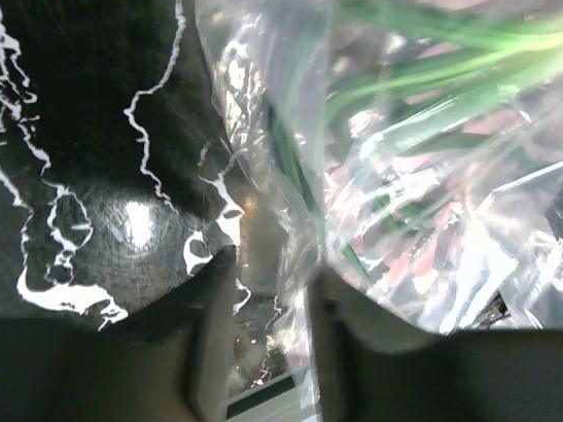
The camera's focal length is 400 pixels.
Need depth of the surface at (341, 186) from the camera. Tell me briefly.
Close to 16.2 centimeters.
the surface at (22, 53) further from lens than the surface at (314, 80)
no
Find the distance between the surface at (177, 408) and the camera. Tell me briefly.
That's 6.1 centimeters.
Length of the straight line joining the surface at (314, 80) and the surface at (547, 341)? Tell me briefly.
~10.4 centimeters
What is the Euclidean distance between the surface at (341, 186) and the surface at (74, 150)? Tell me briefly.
Just about 9.8 centimeters.
